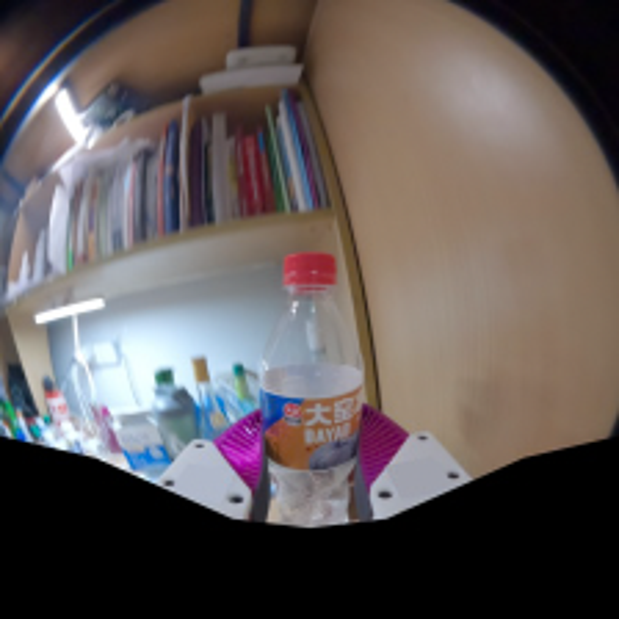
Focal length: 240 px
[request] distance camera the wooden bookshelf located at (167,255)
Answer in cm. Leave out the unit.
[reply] 36.1
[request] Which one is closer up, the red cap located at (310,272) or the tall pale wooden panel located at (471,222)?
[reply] red cap
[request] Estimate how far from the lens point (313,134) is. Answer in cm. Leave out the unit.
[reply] 35.6
